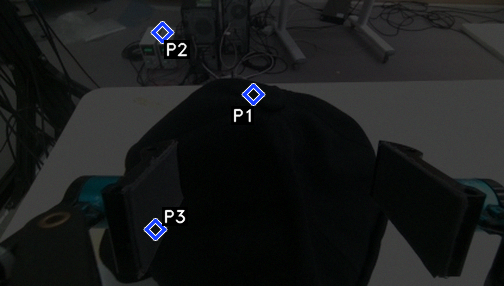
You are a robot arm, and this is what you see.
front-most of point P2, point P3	point P3
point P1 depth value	14.4 cm
